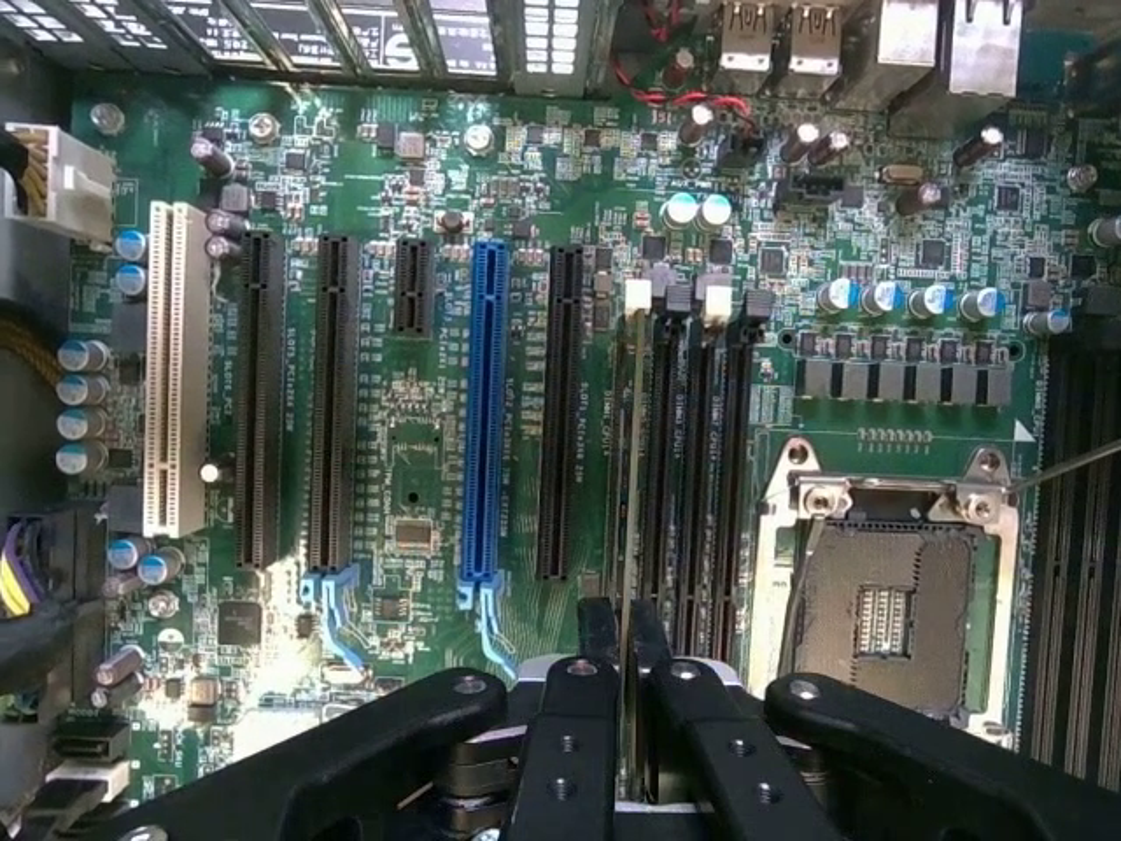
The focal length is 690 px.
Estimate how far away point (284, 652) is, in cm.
19.1
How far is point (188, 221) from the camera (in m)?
0.172
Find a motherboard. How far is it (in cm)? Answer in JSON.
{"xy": [500, 360], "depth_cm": 18.5}
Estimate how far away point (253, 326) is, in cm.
17.9
